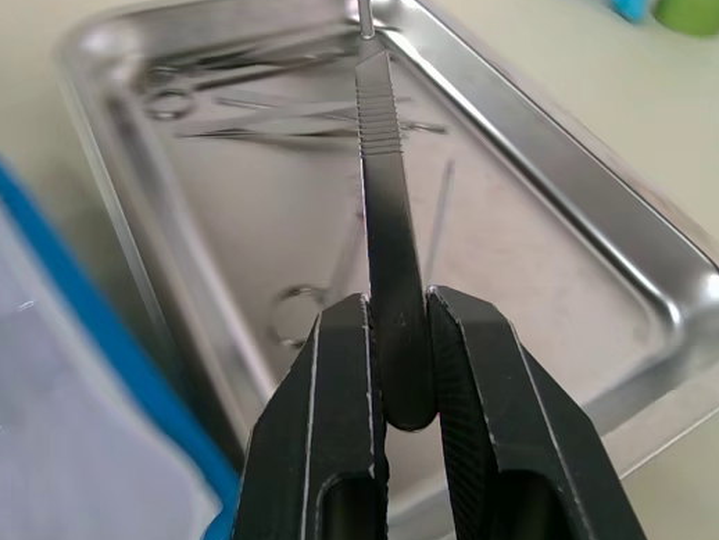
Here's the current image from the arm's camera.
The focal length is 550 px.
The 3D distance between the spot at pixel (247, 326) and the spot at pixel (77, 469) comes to 6.9 cm.
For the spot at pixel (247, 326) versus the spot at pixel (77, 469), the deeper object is the spot at pixel (247, 326).
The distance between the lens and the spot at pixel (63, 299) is 16.0 cm.
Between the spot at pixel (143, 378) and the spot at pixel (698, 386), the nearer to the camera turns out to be the spot at pixel (143, 378).
